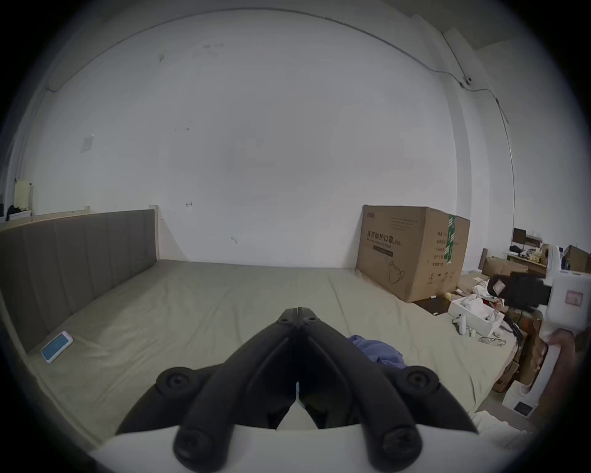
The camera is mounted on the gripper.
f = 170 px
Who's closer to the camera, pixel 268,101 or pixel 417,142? Pixel 268,101.
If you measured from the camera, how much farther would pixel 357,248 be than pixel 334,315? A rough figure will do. 678 millimeters.
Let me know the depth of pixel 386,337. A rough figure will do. 499 millimeters.
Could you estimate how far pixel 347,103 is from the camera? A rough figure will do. 1103 millimeters.
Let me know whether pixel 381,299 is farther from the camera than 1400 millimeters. No.
